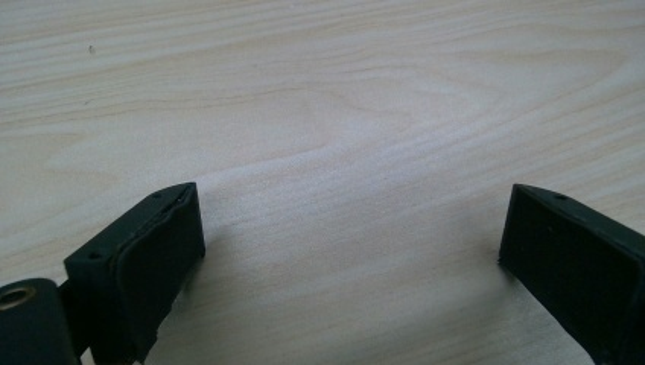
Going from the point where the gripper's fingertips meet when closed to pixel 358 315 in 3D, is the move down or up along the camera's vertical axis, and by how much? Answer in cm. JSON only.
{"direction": "down", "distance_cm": 3.0}

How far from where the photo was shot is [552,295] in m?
0.071

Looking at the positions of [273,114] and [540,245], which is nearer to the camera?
[540,245]

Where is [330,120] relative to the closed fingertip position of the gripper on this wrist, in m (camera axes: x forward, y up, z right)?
(0.010, 0.031, -0.006)

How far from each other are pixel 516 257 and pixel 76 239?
0.131m

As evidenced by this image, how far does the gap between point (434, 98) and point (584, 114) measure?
0.057 m

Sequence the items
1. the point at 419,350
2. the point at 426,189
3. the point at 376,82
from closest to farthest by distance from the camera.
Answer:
the point at 419,350
the point at 426,189
the point at 376,82

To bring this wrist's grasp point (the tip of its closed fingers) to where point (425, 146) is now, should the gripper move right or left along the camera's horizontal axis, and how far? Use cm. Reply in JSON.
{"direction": "right", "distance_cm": 2.7}

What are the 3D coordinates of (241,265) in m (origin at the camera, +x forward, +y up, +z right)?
(0.100, -0.025, -0.025)

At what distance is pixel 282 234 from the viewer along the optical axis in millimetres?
104

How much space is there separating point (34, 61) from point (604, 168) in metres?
0.226

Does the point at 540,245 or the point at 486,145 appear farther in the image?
the point at 486,145

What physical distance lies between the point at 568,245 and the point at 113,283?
0.285 ft

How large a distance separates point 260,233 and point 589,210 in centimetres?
8.4

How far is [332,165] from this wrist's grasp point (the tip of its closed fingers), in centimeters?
1.5

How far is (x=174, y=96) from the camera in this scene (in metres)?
0.129

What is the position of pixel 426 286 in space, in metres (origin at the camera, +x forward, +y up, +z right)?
(0.097, -0.031, 0.031)

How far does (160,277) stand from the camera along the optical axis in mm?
70

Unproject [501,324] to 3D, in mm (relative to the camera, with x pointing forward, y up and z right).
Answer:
(92, -40, 50)

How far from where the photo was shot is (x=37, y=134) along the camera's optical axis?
121mm

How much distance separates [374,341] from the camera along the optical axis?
0.297ft

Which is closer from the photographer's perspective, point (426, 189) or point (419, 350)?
point (419, 350)

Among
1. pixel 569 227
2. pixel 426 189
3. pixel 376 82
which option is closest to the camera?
pixel 569 227

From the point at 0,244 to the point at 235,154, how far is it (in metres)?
0.077

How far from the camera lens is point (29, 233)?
104 mm

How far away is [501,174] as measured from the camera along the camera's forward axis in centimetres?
11.4

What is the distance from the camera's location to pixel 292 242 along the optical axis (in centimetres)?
10.3
